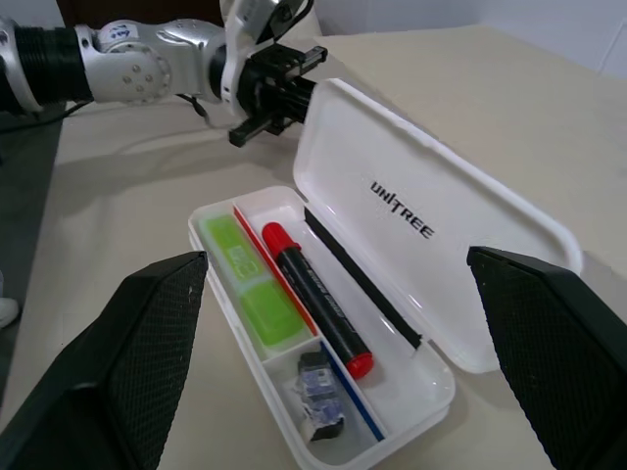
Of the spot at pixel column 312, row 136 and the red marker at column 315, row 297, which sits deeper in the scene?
spot at pixel column 312, row 136
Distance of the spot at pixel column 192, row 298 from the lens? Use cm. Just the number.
9.2
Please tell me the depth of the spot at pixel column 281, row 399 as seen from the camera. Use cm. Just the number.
20.3
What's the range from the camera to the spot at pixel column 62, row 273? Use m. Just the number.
0.270
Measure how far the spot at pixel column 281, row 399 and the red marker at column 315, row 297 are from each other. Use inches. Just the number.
2.5
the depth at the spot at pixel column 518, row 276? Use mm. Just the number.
79
